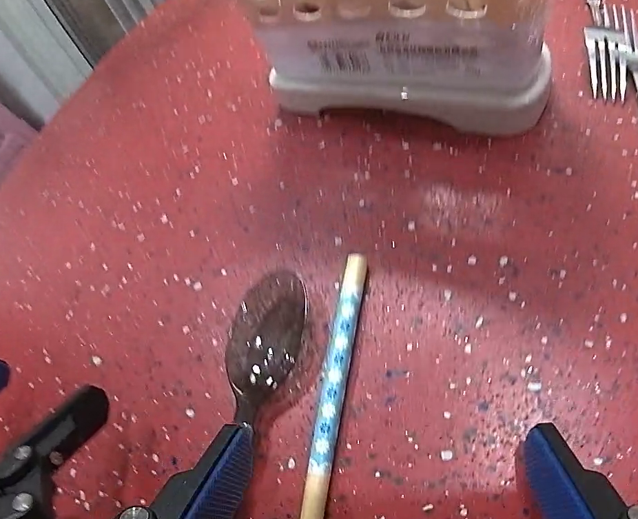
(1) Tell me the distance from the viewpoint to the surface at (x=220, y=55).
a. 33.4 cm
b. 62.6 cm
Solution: a
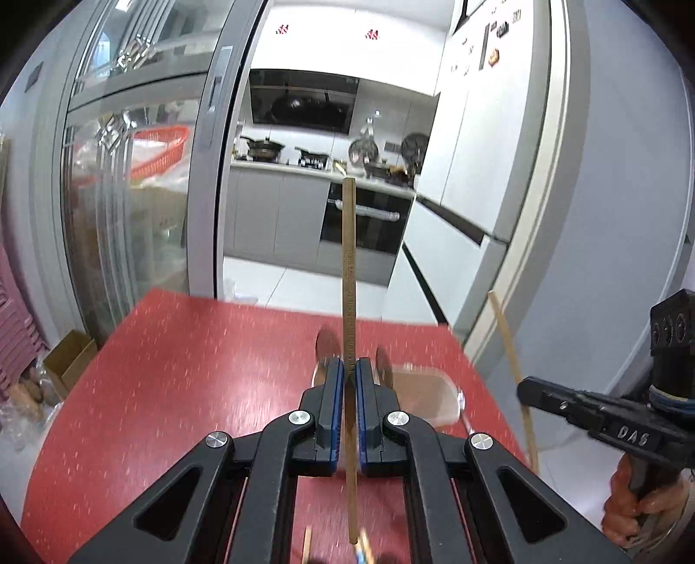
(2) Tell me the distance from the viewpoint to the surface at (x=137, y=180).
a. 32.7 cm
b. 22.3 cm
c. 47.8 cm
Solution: c
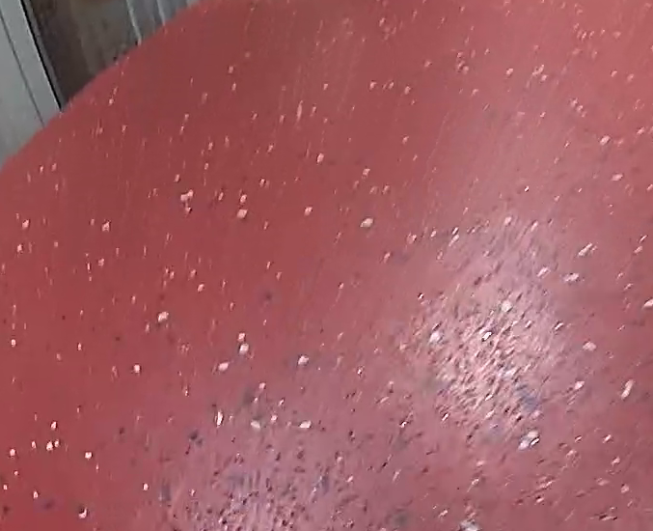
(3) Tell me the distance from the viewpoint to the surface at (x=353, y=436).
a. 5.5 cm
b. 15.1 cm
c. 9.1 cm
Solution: b
